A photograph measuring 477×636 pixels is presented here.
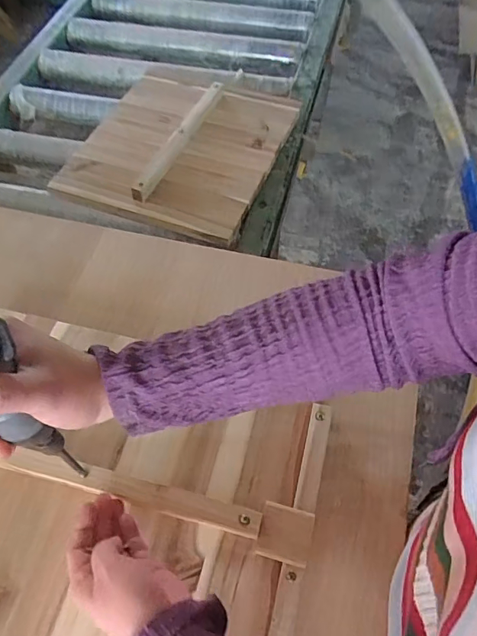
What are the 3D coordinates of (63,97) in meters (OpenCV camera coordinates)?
(-0.364, -0.450, 0.997)

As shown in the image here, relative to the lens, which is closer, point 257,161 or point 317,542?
point 317,542

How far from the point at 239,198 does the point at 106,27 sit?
0.644 m

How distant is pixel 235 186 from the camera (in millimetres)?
833

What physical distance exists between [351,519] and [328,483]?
0.129 ft

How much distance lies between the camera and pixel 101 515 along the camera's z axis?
382 millimetres

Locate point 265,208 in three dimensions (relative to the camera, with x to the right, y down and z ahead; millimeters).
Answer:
(45, -188, 838)

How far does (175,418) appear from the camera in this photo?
1.060ft

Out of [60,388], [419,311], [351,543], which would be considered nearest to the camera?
[60,388]

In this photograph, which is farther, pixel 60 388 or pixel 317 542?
pixel 317 542

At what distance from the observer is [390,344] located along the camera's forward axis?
0.323 meters

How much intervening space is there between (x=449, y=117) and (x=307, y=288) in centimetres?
12.8

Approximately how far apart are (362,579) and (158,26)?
4.002 ft

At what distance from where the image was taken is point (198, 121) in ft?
3.044

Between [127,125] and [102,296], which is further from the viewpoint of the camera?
[127,125]

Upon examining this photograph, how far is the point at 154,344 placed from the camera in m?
0.311

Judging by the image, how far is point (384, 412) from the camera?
0.495 m

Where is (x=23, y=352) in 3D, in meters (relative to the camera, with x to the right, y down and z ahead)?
(-0.125, 0.021, 0.262)

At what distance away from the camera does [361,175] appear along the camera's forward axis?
2.089 meters

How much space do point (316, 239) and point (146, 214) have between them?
1.154 metres

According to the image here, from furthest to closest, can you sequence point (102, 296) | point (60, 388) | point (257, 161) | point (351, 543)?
point (257, 161)
point (102, 296)
point (351, 543)
point (60, 388)

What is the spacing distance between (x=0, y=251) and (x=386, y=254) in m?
1.586

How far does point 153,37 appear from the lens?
1149mm
